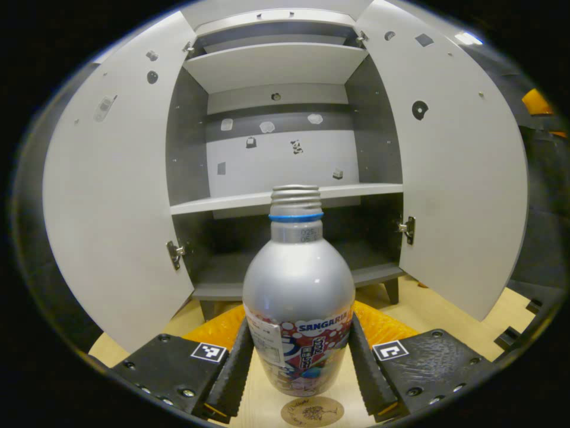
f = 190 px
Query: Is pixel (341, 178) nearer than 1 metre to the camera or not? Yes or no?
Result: Yes.
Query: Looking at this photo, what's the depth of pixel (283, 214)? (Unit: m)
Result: 0.092 metres.
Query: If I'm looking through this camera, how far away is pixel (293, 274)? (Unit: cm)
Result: 8.2 centimetres.
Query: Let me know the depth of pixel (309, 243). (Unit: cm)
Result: 9.3 centimetres.
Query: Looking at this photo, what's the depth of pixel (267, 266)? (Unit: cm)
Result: 8.9 centimetres.
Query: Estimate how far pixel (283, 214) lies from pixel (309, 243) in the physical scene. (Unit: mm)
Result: 21 millimetres.
